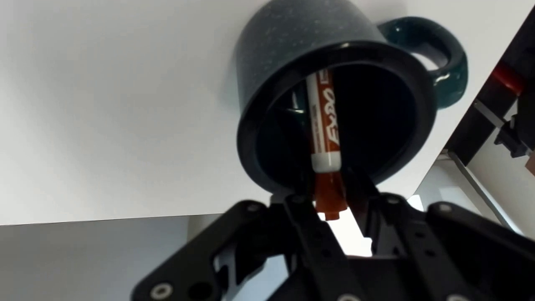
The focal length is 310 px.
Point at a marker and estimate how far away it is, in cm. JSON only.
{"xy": [326, 142], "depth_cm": 16.4}
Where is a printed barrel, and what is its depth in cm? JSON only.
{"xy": [322, 113], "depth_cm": 16.2}
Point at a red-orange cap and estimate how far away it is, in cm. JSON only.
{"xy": [329, 190], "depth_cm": 16.8}
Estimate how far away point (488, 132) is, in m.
1.13
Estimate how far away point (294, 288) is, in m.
0.08
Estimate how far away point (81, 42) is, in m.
0.19
